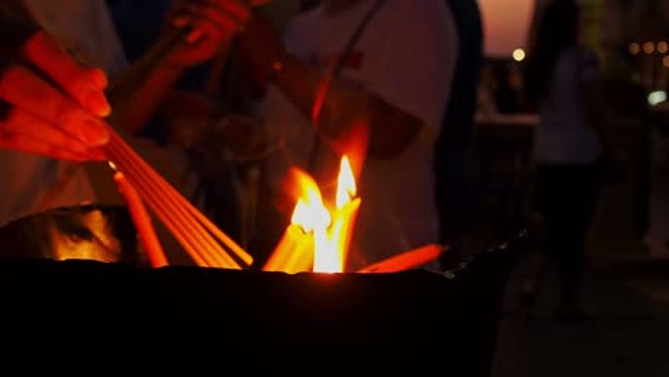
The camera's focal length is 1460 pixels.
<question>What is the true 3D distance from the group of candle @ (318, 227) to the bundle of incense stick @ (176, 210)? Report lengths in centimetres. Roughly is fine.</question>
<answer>around 10 cm</answer>
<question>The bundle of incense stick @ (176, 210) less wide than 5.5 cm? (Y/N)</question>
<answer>Y</answer>
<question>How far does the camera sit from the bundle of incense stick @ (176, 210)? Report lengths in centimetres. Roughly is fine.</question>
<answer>around 100 cm</answer>
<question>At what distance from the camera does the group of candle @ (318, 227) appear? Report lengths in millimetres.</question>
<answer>around 977 mm</answer>
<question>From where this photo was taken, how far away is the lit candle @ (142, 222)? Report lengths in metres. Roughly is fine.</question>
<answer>around 1.02 m</answer>
